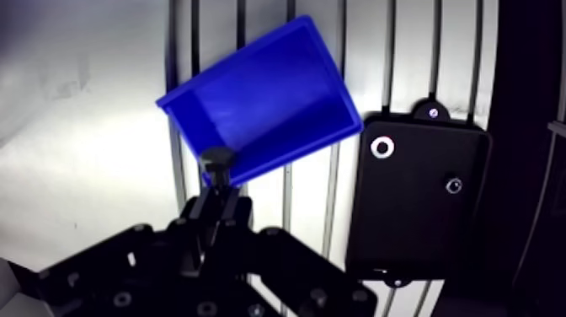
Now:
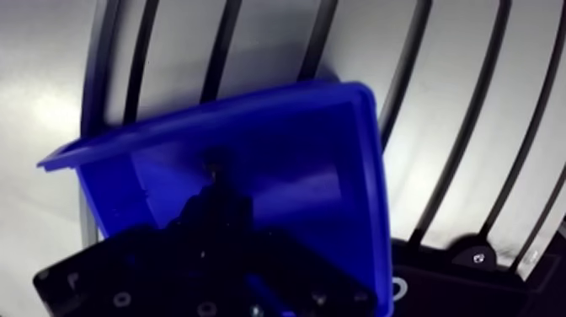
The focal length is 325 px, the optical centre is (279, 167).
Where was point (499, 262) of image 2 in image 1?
[454, 116]
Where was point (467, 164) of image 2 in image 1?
[400, 53]
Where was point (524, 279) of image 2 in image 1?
[484, 129]
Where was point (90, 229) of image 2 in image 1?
[175, 164]
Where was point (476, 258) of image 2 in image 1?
[431, 113]
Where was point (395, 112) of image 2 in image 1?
[344, 34]
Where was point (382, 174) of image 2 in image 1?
[326, 46]
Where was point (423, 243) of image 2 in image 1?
[391, 111]
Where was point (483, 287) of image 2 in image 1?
[450, 137]
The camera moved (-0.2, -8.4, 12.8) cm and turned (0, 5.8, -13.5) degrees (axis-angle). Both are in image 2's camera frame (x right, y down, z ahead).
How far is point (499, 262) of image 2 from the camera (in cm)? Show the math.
Same point in image 1: (454, 116)
Lens distortion: too large to triangulate
Depth ≈ 19.6 cm
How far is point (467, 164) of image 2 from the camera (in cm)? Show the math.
Same point in image 1: (400, 53)
Lens distortion: too large to triangulate
Depth ≈ 17.5 cm
